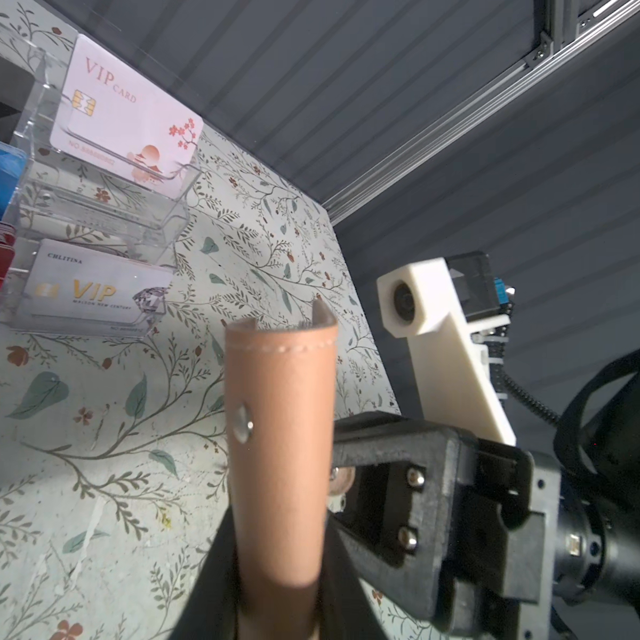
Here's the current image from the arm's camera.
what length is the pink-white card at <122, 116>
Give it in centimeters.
roughly 8 cm
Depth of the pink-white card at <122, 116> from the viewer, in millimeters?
roughly 215 mm
